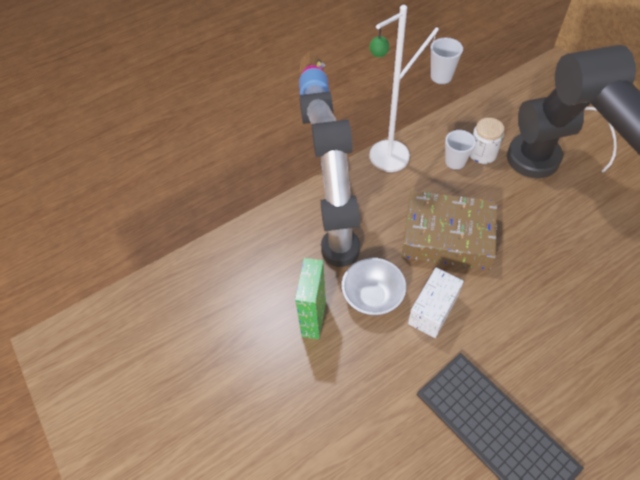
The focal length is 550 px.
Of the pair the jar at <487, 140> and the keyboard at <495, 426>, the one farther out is the jar.
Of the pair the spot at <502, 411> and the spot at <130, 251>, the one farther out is the spot at <130, 251>.
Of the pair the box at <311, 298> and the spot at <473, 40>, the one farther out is the spot at <473, 40>.
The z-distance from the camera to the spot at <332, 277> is 1.28 m.
